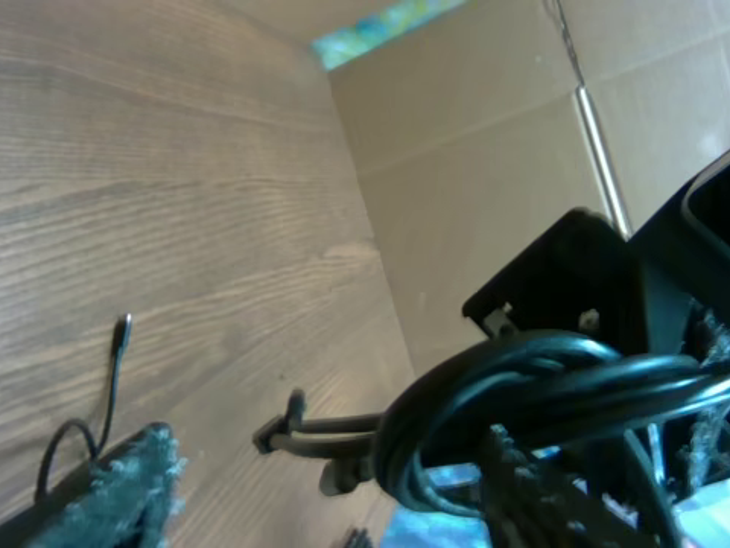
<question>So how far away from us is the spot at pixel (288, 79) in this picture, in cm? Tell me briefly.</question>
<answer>The spot at pixel (288, 79) has a depth from the camera of 81.2 cm.</answer>
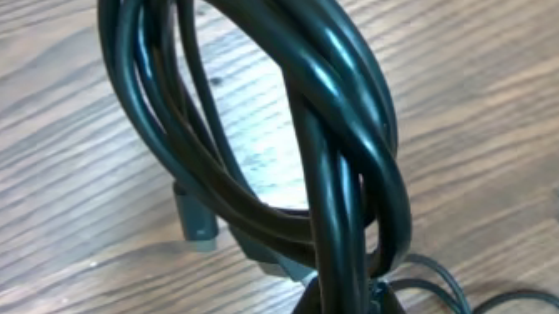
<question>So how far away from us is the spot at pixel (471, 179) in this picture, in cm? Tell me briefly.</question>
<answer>The spot at pixel (471, 179) has a depth from the camera of 30.8 cm.</answer>
